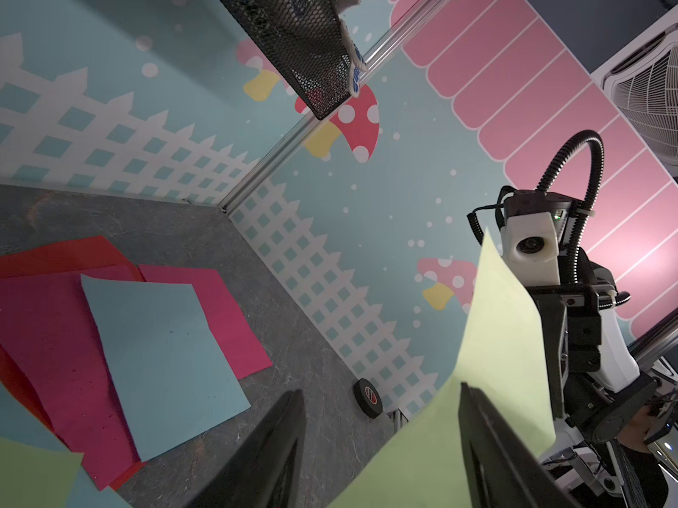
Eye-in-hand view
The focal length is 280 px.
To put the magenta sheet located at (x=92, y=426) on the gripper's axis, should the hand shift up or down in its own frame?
The gripper should go down.
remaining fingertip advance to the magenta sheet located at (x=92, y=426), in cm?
9.8 cm or so.
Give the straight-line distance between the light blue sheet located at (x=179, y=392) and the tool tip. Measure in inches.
14.0 in.
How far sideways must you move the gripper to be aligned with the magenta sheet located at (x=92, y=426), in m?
About 0.257 m left.
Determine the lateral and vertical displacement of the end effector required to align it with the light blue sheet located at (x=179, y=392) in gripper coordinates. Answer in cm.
You'd move 23.6 cm left and 21.0 cm down.
